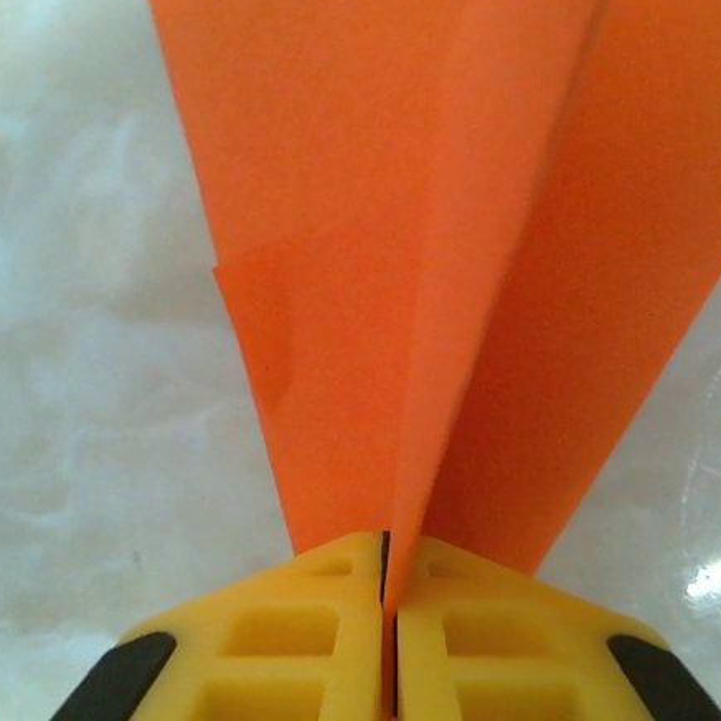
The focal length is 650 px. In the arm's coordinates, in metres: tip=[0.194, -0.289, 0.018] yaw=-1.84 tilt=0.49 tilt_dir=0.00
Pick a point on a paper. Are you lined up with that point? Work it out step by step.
Paper: pixel (479, 177)
Where the gripper would land: (399, 550)
Error right in the image ≈ 0.012 m
Error up in the image ≈ 0.058 m
Image right, in the arm's axes = (cos(yaw), sin(yaw)) = (cos(-1.84), sin(-1.84)) = (-0.266, -0.964)
Image up, in the arm's axes = (-sin(yaw), cos(yaw)) = (0.964, -0.266)
Move = error right × image right + error up × image up = 0.012 × (-0.266, -0.964) + 0.058 × (0.964, -0.266) = (0.053, -0.027) m
Goal = tip + move = (0.194, -0.289) + (0.053, -0.027) = (0.247, -0.316) m
Length of the move = √(0.053² + (-0.027)²) = 0.059 m
Lined up (within 0.02 m)? 0.059 ≥ 0.02, so no
